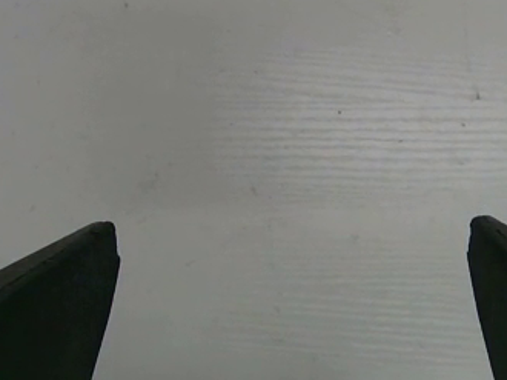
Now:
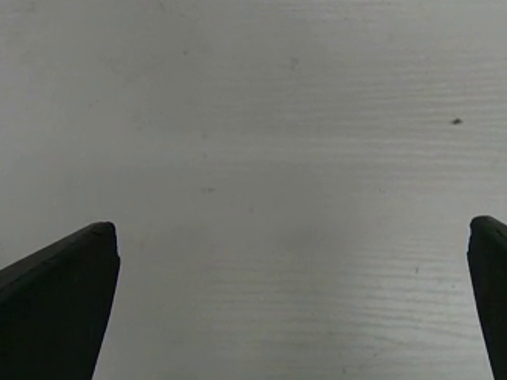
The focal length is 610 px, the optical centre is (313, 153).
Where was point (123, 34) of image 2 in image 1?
[221, 209]
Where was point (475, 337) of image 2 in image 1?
out of view
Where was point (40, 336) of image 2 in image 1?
on the gripper
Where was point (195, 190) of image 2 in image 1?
[268, 341]
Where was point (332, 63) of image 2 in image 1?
[385, 240]
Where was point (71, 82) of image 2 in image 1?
[175, 245]
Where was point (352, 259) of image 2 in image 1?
out of view
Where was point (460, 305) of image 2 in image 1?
out of view
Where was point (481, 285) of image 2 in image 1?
on the gripper
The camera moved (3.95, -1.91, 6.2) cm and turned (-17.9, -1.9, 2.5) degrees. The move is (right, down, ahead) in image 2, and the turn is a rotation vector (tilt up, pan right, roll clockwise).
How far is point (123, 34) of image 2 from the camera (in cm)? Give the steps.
Same point in image 1: (221, 209)
Lens distortion: small
Without the rotation = (221, 209) rotated by (17.9, 1.9, -2.5) degrees = (238, 20)
Disparity in x = 238 - 123 = 115 px
Pixels from centre = 238 - 313 = -75 px
Depth = (focal length * move right - pixels from centre * move ahead) / disparity = (610 * 3.95 - (-75) * 6.2) / 115 = (2409.5 - (-465)) / 115 = 2874.5 / 115 = 25.0 cm
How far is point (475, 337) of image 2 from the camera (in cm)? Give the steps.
Same point in image 1: out of view, so can't triangulate
Depth ~ 26.4 cm
